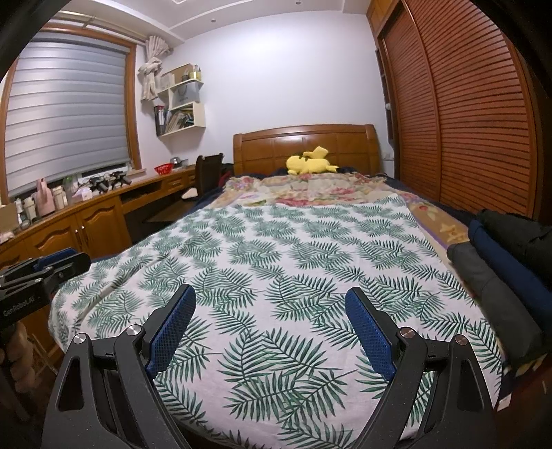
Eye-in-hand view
Quick one: depth of the point at <168, 182>? Use m.

1.73 m

Where along the depth axis is the point at <303, 114>, counting from the camera? Use m.

1.90 m

Say how far the point at <303, 114> is from the point at <175, 183>. Use m.

1.42 m

Camera-to-point at <194, 137> range? Use m.

2.18 m

Camera distance of the point at <175, 183>? Use m.

1.82 m

closer to camera: the point at <395, 335> or the point at <150, 183>?

the point at <395, 335>

Please tell me the depth of the point at <276, 56> as seen from the camera. Use m.

1.70 m

